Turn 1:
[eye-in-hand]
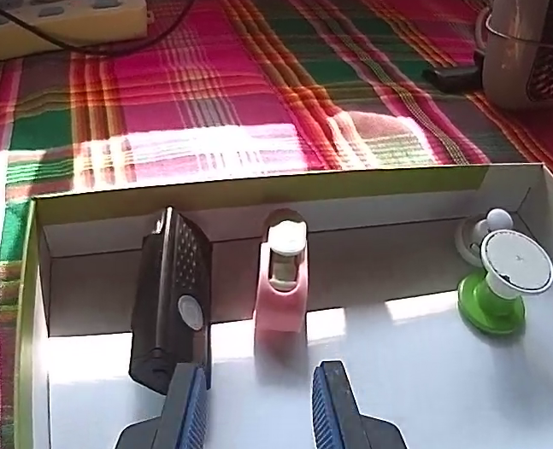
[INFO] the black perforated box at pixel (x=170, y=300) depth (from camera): 17.0 cm
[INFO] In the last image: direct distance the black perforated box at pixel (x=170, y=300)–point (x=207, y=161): 10.9 cm
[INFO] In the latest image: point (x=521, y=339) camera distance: 20.9 cm
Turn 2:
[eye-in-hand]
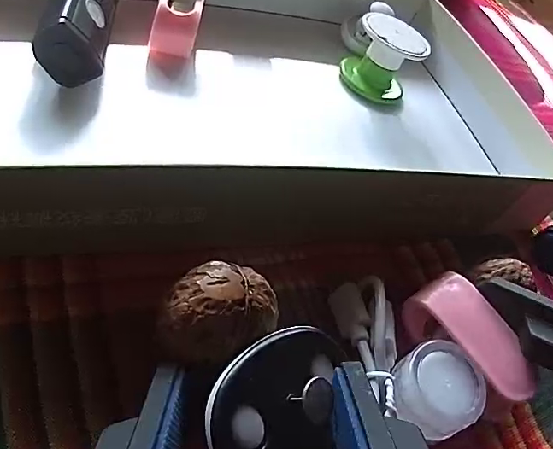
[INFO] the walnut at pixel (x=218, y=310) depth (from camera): 11.4 cm
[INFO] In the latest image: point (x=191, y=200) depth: 13.5 cm
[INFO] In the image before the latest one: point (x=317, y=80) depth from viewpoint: 34.7 cm
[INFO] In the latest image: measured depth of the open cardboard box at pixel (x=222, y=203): 14.0 cm
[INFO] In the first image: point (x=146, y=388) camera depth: 17.4 cm
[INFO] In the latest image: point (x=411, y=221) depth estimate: 18.1 cm
